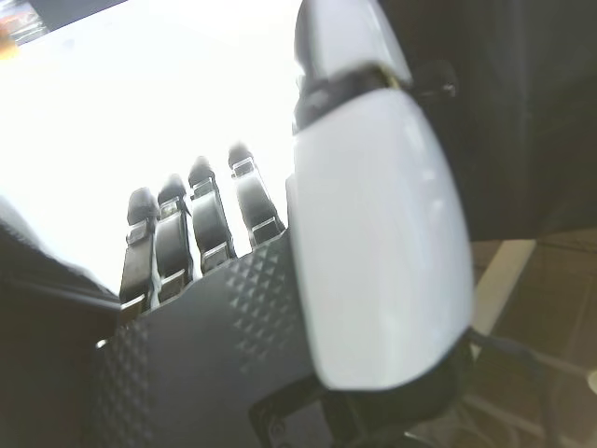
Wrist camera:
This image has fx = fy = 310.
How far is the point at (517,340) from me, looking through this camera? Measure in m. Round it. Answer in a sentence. Its depth is about 1.8m.
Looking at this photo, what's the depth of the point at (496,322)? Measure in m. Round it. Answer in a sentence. The camera is 1.9m from the point at (496,322).
